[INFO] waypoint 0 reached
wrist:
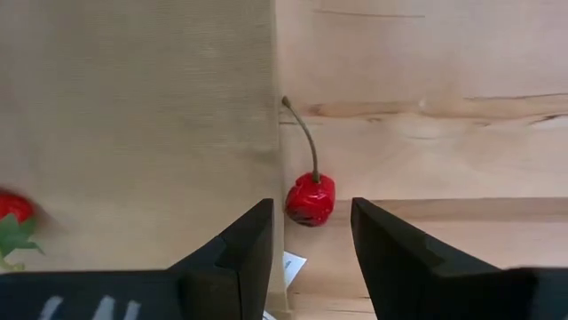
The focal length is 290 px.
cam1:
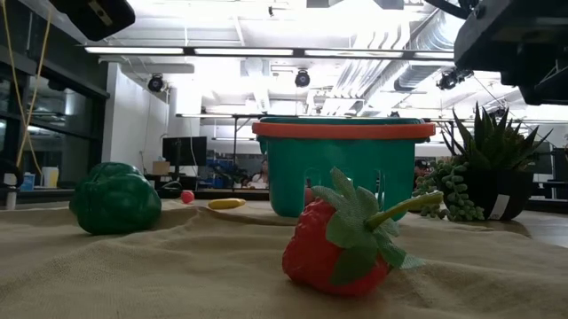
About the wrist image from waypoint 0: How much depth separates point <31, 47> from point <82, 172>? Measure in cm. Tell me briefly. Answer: Point <82, 172> is 2.4 cm farther back.
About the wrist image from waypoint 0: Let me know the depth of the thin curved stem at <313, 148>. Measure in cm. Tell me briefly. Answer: I'd estimate 11.8 cm.
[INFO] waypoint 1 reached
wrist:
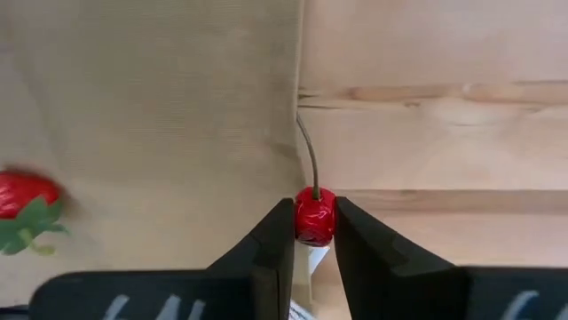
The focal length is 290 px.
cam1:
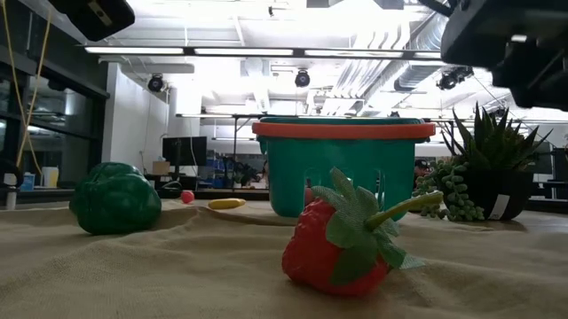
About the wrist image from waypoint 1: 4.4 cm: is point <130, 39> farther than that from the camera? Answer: yes
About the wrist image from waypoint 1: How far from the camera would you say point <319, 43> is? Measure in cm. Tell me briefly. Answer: Approximately 9.9 cm.
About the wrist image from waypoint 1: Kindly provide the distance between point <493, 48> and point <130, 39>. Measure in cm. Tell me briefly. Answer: Around 12.8 cm, point to point.
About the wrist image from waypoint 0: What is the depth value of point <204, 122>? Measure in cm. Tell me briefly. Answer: 11.7 cm or so.
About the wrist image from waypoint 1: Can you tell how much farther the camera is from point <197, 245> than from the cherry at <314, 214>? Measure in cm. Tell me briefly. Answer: About 5.5 cm.
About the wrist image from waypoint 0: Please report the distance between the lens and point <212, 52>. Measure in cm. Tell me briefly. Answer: I'd say 10.5 cm.
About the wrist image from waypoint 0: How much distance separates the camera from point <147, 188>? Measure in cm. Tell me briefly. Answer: Around 13.4 cm.
